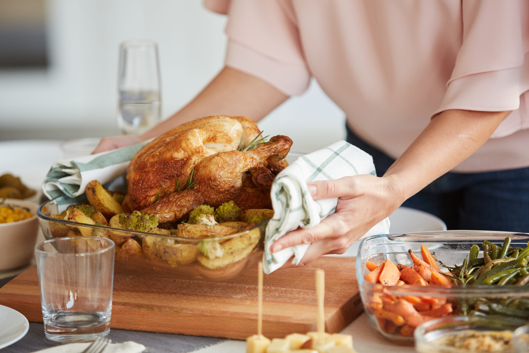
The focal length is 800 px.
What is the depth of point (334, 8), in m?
1.427
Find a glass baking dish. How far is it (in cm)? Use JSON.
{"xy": [164, 248], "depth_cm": 98.4}
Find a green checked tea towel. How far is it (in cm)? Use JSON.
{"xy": [302, 201], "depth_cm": 95.7}
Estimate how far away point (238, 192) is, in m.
1.083
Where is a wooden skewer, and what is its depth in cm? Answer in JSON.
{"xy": [260, 299], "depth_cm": 91.0}
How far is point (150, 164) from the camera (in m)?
1.123
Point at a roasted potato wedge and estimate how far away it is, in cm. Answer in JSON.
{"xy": [232, 250], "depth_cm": 97.9}
